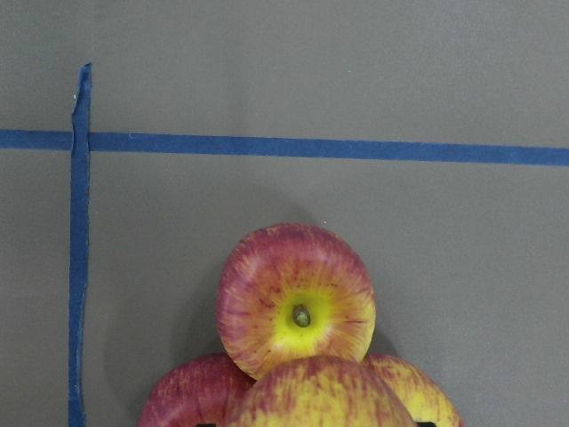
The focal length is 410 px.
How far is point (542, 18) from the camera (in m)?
0.223
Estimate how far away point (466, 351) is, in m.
0.226
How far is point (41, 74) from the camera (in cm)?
21.1
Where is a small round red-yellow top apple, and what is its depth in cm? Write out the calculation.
Position in the image: (295, 295)
Opposite edges: (217, 309), (371, 283)
Size in the image = √((371 − 217)² + (309 − 283)²) = 156 px
Physical size ≈ 6.3 cm
Distance from the camera = focal length × physical size / size in the image = 410 × 6.3 / 156 = 16.6 cm
